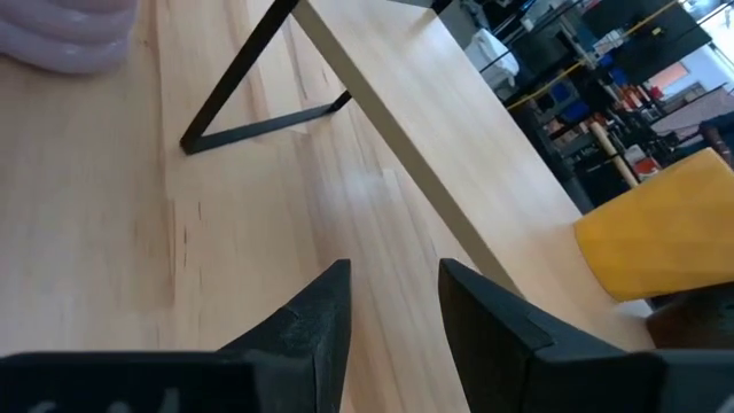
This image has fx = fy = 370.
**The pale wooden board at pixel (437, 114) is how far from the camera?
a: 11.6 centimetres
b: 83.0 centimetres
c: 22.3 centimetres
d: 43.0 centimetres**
c

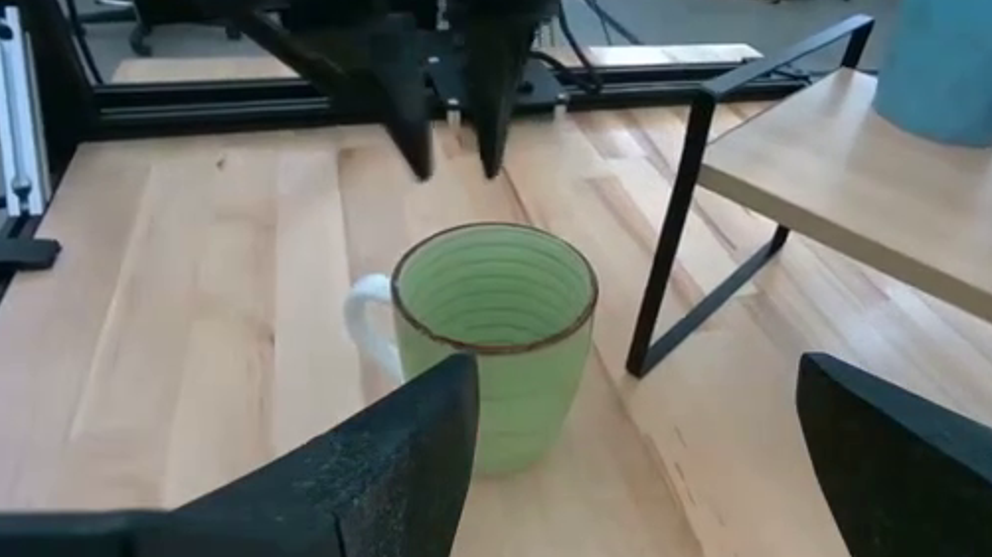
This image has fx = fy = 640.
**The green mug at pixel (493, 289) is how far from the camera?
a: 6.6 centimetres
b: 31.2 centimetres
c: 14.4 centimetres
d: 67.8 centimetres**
b

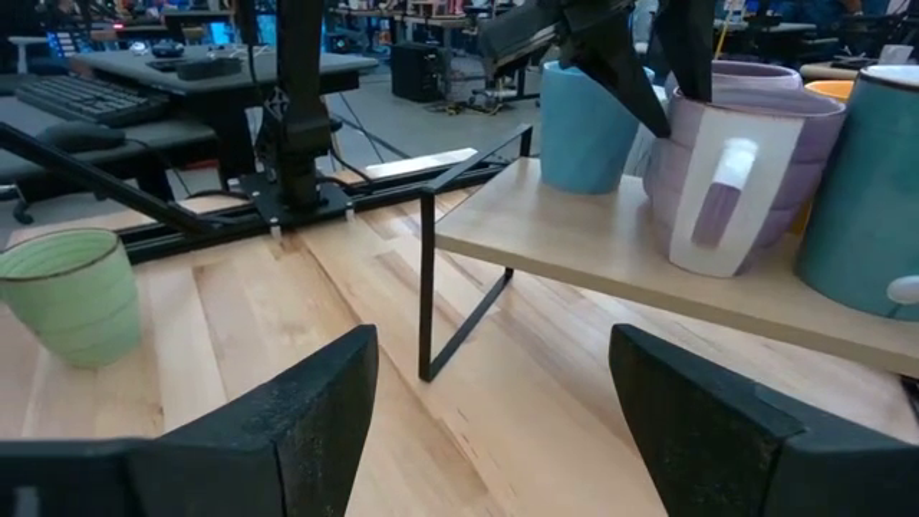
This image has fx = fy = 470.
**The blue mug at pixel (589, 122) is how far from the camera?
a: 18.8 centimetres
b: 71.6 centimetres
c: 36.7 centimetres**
c

